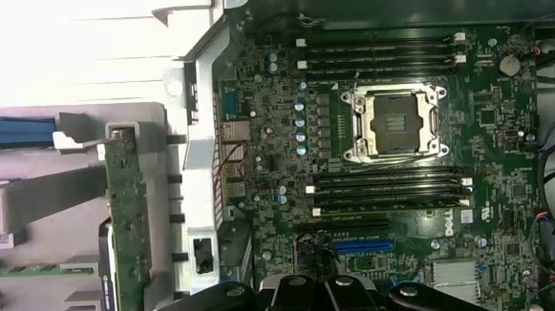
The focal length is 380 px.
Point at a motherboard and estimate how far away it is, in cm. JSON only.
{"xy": [376, 147], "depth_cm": 35.9}
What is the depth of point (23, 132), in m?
0.29
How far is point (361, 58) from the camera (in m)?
0.36
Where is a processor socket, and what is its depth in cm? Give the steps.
Location: (395, 116)
Edge pixels: (353, 125), (439, 120)
Size in the image = sqrt((439 - 353)**2 + (125 - 120)**2) = 86 px
Actual size ~ 8.3 cm
Depth = focal length * actual size / size in the image = 380 * 8.3 / 86 = 36.7 cm
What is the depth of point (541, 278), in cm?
37.1
